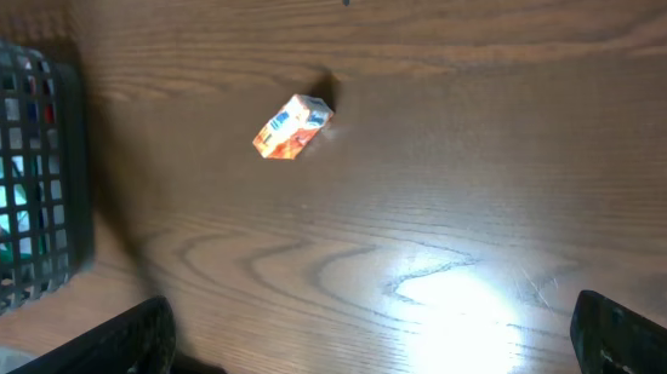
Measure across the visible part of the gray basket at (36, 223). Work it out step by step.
Physical size ≈ 34.7 cm
Edges: (36, 51), (36, 298)
Size in the image = 298 - 51 = 247 px
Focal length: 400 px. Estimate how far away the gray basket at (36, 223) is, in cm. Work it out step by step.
Depth = focal length * physical size / size in the image = 400 * 34.7 / 247 = 56.2 cm
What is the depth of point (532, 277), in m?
0.37
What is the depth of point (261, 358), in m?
0.51
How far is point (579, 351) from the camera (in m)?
0.09
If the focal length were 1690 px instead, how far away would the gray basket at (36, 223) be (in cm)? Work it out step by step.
Depth = focal length * physical size / size in the image = 1690 * 34.7 / 247 = 237.4 cm
